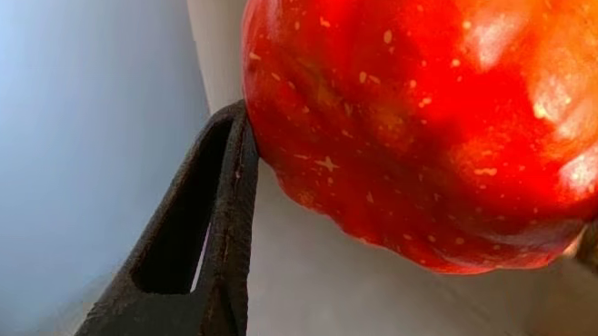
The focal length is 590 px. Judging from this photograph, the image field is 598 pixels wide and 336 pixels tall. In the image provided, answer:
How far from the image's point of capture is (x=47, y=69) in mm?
742

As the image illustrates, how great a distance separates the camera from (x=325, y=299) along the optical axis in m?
1.066

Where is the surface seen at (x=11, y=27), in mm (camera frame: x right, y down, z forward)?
(-312, -156, 681)

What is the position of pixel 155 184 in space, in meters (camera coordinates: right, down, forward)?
(-0.229, 0.026, 0.998)

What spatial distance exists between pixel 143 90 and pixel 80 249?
0.282 metres

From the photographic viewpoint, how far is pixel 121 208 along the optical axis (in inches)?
38.29

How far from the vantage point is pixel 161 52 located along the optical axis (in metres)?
0.845

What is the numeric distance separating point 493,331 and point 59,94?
78.5 centimetres

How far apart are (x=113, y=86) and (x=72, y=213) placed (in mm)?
212

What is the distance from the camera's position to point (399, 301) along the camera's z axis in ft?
3.466

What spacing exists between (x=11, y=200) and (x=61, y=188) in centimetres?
6.5

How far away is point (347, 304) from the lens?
106.0cm

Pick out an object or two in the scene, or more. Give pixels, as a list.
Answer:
- red-orange tomato (432, 73)

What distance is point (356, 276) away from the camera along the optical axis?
1.092 metres

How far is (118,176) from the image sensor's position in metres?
0.929
